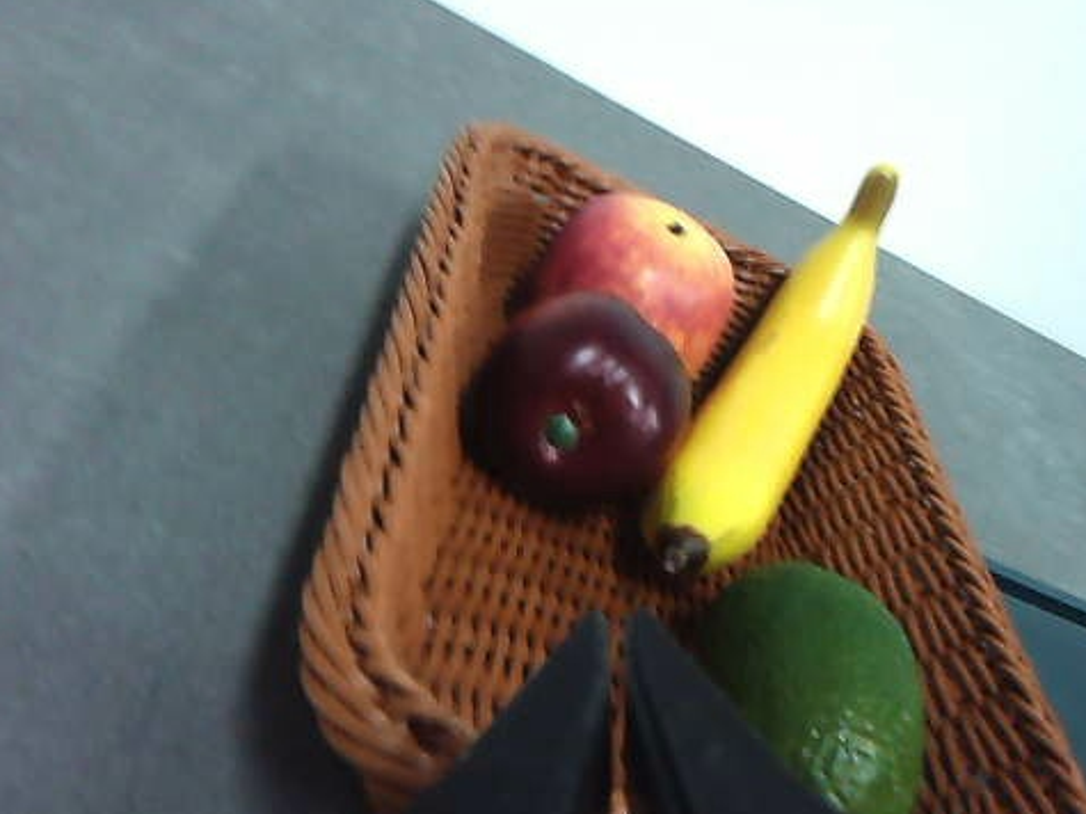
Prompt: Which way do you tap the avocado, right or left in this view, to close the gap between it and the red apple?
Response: Left.

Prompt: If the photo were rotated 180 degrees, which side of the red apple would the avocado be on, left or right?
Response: Left.

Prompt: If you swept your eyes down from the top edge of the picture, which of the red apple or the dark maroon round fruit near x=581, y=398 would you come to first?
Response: The red apple.

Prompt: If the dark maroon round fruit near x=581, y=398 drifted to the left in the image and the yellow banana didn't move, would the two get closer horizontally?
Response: No.

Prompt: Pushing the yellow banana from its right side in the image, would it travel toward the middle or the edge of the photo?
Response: The middle.

